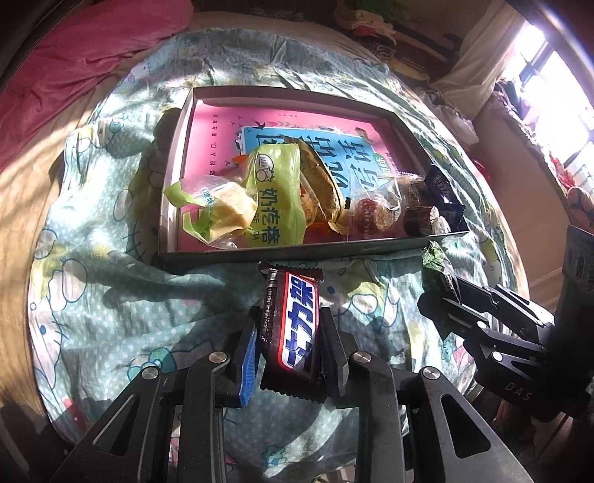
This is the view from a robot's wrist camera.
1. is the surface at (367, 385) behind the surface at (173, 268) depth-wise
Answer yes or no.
no
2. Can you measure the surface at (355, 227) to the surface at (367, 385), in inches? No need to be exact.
5 inches
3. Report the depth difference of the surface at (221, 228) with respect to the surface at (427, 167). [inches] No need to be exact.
-5 inches
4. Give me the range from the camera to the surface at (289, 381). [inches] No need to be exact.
4 inches
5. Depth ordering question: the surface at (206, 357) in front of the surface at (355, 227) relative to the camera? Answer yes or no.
yes
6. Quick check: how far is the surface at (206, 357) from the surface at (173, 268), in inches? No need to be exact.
3 inches
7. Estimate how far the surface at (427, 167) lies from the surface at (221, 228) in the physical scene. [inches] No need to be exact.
11 inches
